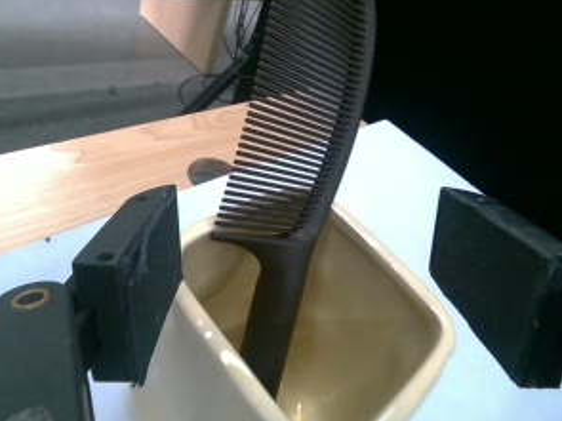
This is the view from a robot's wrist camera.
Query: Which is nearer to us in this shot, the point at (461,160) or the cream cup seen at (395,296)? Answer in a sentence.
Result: The cream cup seen at (395,296) sits closer.
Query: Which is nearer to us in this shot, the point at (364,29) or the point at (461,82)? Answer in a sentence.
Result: The point at (364,29) sits closer.
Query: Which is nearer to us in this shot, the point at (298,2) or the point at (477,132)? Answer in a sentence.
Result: The point at (298,2) sits closer.
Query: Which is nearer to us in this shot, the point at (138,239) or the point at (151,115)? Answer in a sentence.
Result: The point at (138,239) sits closer.
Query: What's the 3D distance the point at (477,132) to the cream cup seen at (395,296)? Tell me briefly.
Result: 1.034 meters
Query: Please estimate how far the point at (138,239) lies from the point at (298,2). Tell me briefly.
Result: Roughly 0.084 meters in a straight line.
